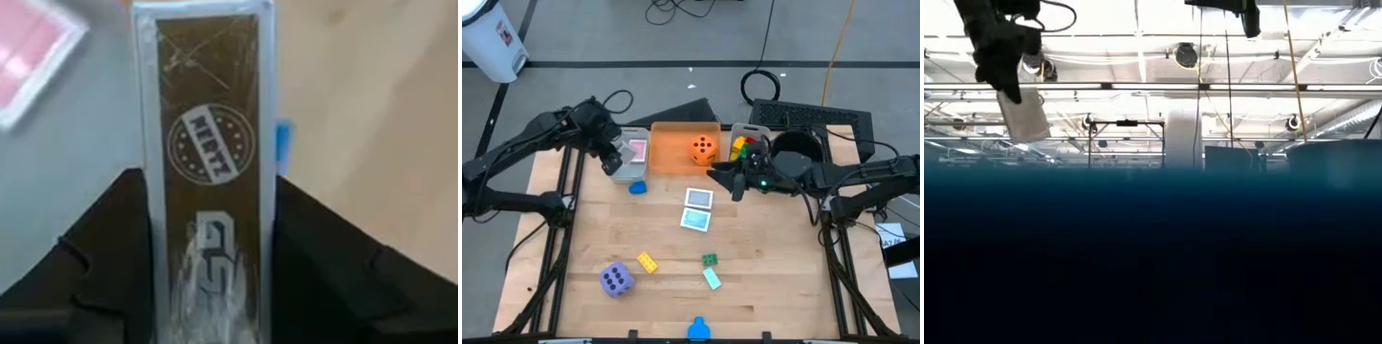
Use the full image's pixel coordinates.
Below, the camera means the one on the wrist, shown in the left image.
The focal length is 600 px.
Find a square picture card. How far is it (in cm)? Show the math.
Pixel: (207, 99)
Edges: (149, 204), (274, 203)
Apparent span = √((274 - 149)² + (204 - 203)²) = 125 px
Actual span ≈ 1.7 cm
Depth = focal length · actual span / apparent span = 600 · 1.7 / 125 = 8.2 cm
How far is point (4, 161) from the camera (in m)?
0.30
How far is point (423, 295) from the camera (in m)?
0.06
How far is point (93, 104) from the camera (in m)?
0.31
